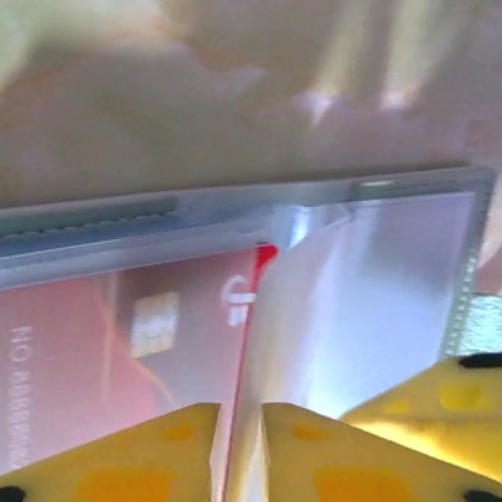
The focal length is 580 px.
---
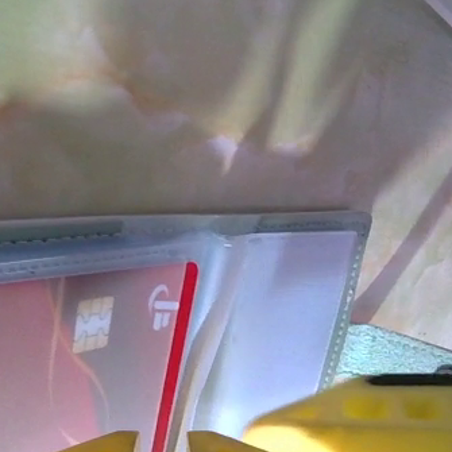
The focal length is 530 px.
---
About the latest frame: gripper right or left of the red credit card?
Right
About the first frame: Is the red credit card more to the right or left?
Left
